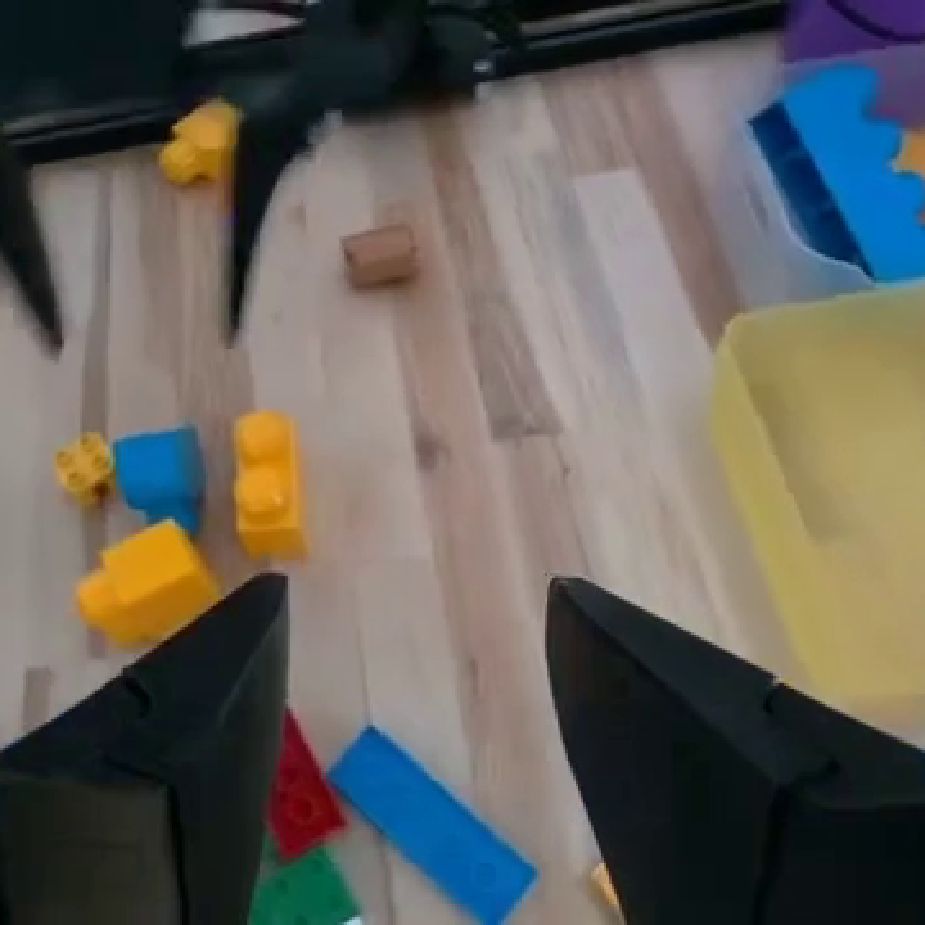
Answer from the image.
How far are the pincers' tips from the yellow brick at (271, 525) (inches)? Just the number.
Answer:
12.3
how far the small blue brick at (407, 805) from gripper fingers
Measure in inches. Just the number.
Answer:
11.8
